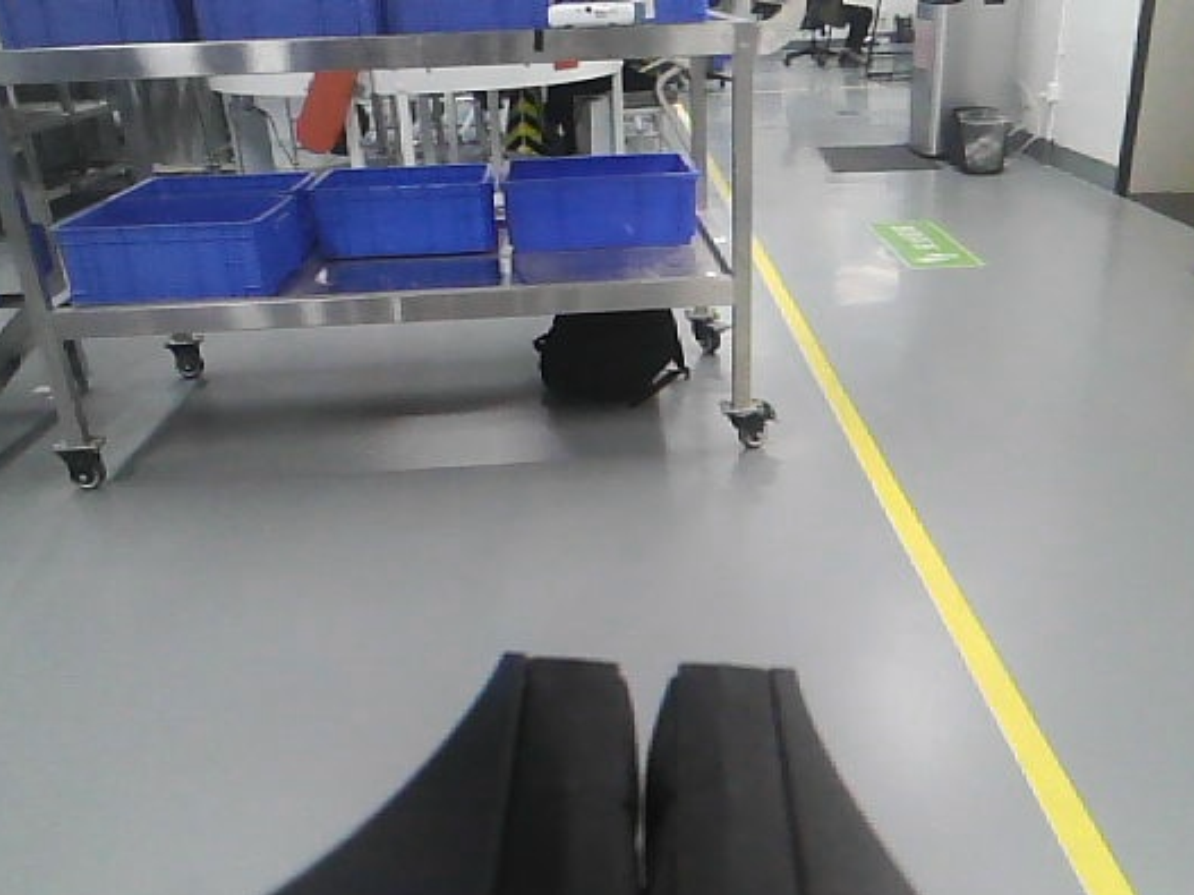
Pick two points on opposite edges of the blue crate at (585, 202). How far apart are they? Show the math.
Real size ~ 43.5 cm
Opposite edges: (507, 206), (697, 198)
Size in the image = sqrt((697 - 507)**2 + (206 - 198)**2) = 190 px
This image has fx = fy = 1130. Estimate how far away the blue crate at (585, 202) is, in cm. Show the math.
Depth = focal length * real size / size in the image = 1130 * 43.5 / 190 = 258.7 cm
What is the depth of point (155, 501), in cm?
230.7
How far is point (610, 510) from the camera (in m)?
2.223
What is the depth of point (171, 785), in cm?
151.6
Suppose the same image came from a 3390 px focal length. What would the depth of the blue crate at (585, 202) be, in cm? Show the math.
Depth = focal length * real size / size in the image = 3390 * 43.5 / 190 = 776.1 cm
